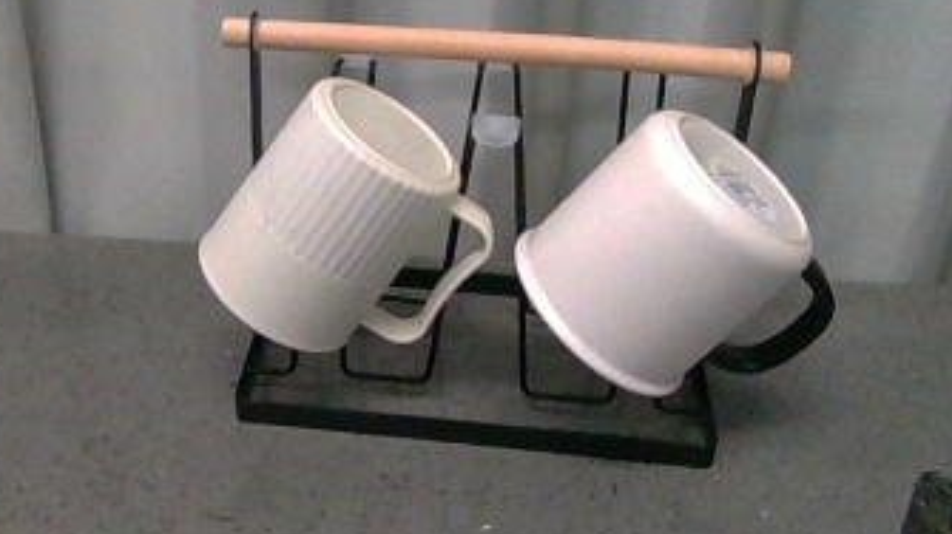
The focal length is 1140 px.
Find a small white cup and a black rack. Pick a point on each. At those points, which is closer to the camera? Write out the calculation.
Small white cup: at (350, 191), depth ≈ 45.7 cm
Black rack: at (487, 382), depth ≈ 56.9 cm
Comparison: 45.7 < 56.9
Closer to the camera: small white cup
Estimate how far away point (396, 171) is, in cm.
45.4
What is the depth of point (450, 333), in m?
0.607
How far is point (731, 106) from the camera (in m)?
0.522
